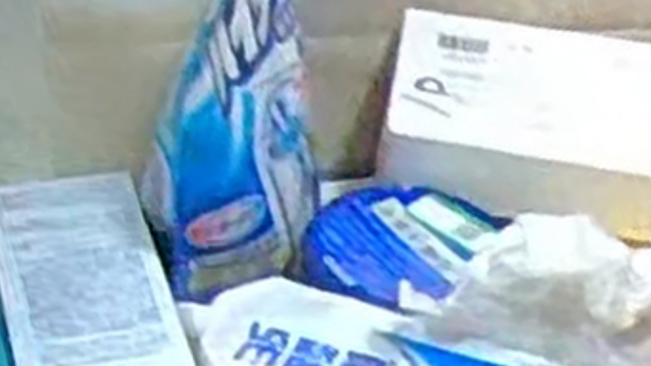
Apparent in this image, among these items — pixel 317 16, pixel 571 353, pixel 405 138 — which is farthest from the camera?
pixel 317 16

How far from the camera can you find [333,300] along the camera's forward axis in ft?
1.57

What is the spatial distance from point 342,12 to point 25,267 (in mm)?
165

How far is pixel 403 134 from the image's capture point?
52.1cm

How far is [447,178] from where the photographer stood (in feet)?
1.73

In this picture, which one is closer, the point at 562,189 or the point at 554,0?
the point at 562,189

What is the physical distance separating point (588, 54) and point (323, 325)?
0.528 feet

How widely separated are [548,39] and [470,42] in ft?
0.10

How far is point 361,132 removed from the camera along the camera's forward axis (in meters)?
0.61

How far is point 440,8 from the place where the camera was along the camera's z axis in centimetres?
57.2

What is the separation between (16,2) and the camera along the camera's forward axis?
0.53 m

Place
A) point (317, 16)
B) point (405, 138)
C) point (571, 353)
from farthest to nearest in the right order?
point (317, 16), point (405, 138), point (571, 353)

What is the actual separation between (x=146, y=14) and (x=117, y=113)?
0.04 metres

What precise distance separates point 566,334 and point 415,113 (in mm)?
107

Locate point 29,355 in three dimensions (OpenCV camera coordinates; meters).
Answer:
(-0.087, 0.051, 0.450)

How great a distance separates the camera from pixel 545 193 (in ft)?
1.73

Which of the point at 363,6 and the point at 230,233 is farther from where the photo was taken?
the point at 363,6

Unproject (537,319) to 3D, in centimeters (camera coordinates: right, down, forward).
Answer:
(6.3, 4.1, 45.5)

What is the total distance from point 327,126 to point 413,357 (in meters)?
0.15

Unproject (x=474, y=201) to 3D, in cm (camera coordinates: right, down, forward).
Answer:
(5.2, 0.6, 53.0)

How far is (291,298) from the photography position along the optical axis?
478mm

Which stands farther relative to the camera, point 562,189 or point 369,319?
point 562,189

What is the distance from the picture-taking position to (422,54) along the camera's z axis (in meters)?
0.55
